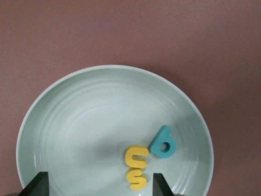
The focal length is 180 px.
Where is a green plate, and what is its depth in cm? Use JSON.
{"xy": [80, 134], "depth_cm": 19.9}
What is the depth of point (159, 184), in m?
0.128
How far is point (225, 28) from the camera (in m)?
0.172
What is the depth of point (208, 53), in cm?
17.7
